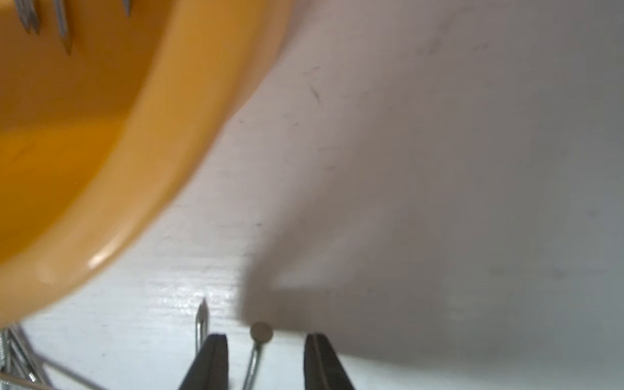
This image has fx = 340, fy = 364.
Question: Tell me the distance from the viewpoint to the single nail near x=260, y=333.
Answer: It's 0.107 m away.

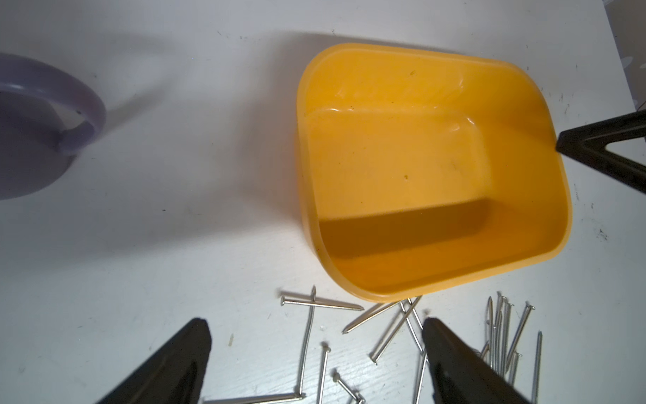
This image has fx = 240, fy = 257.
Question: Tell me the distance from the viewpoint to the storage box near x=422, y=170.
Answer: It's 0.247 m away.

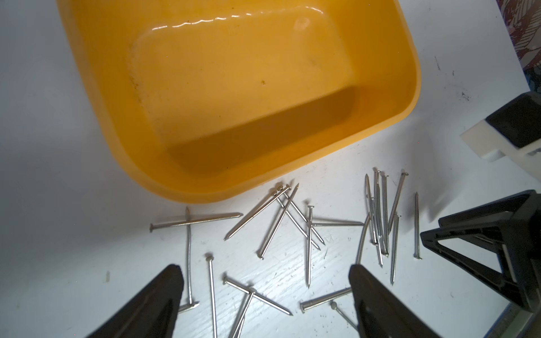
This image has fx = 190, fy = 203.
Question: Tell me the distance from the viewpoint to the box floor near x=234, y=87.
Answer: It's 0.183 m away.

